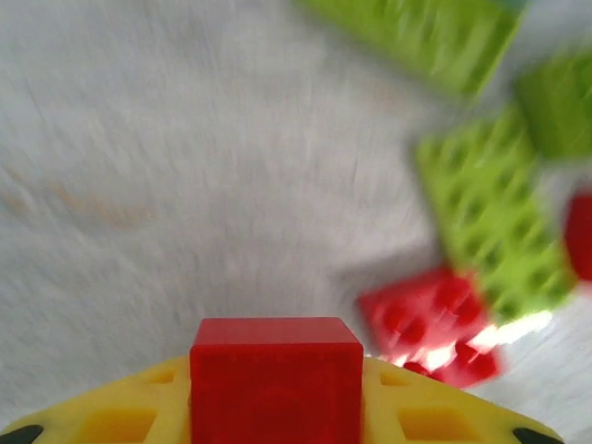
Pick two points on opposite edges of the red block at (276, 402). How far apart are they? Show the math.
Actual span ≈ 2.8 cm
Edges: (191, 402), (359, 402)
Apparent span = 359 − 191 = 168 px
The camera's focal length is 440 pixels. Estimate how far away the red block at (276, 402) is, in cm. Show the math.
Depth = focal length × actual span ÷ apparent span = 440 × 2.8 ÷ 168 = 7.3 cm
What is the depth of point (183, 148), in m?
0.138
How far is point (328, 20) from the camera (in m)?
0.138
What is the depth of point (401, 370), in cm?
8.3
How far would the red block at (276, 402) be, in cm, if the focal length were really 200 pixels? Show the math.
Depth = focal length × actual span ÷ apparent span = 200 × 2.8 ÷ 168 = 3.3 cm
